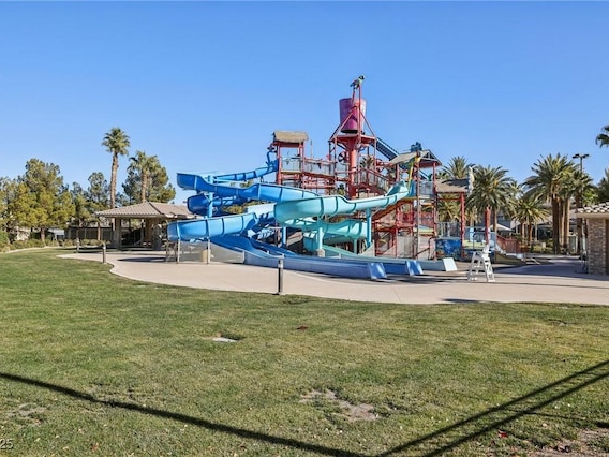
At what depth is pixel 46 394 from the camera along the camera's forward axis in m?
4.92

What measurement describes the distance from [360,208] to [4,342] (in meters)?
25.7

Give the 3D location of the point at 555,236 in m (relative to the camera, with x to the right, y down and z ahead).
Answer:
(23.93, 0.77, 47.98)

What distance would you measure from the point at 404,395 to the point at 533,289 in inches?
462

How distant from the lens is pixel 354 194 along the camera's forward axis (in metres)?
40.2

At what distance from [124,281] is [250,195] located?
1569 cm

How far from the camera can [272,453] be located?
150 inches

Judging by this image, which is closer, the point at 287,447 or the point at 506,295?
the point at 287,447

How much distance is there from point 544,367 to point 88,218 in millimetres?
67238

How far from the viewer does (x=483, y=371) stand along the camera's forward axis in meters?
5.99

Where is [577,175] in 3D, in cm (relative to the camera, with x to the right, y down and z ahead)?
(2630, -512, 4862)

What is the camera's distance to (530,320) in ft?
30.9

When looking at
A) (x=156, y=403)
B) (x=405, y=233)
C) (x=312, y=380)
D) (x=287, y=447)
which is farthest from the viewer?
(x=405, y=233)

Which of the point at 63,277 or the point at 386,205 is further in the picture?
the point at 386,205

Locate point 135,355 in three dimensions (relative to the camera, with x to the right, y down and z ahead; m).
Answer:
(-2.22, 1.67, 6.51)

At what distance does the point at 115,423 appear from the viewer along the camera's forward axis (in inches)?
169

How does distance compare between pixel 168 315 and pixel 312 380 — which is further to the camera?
pixel 168 315

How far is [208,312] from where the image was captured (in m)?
10.0

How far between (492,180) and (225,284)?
4200cm

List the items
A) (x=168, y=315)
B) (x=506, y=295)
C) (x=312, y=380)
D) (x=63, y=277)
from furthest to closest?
(x=63, y=277) → (x=506, y=295) → (x=168, y=315) → (x=312, y=380)

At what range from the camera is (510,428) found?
432cm

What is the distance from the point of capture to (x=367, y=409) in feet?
15.7

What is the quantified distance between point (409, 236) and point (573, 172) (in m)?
26.2
